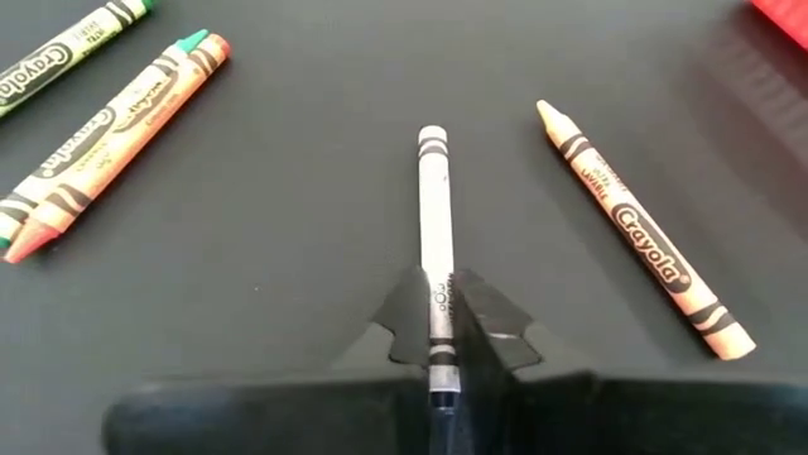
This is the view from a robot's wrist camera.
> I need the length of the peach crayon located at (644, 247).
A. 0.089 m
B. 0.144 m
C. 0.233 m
A
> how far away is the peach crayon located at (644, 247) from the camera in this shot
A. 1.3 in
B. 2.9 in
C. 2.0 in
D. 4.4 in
D
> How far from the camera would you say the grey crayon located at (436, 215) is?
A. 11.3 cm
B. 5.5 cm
A
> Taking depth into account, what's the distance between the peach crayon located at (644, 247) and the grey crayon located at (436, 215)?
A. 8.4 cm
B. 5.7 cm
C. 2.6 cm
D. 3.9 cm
B
